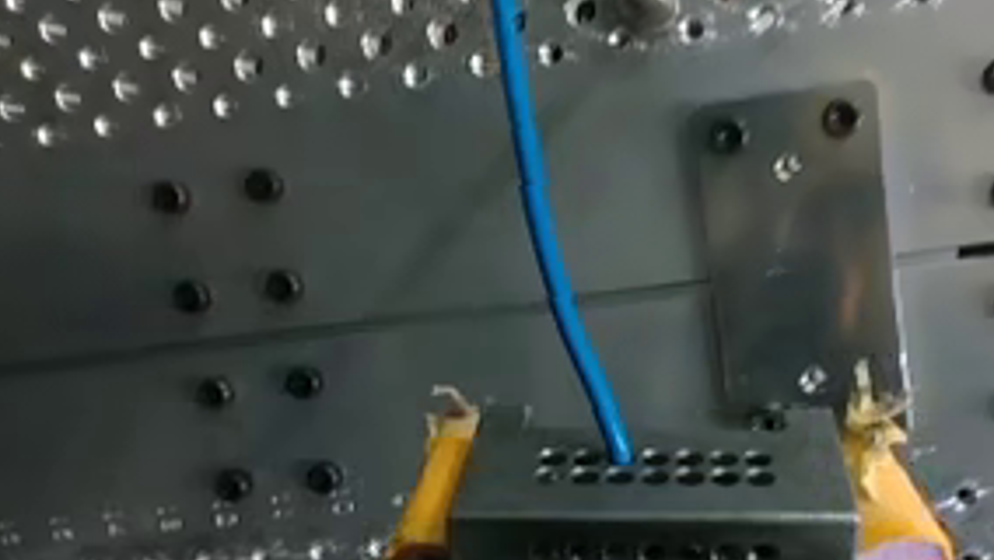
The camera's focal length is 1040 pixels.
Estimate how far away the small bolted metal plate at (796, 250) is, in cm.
29.2
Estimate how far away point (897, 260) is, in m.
0.296
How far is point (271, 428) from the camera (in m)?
0.334
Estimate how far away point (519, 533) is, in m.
0.111
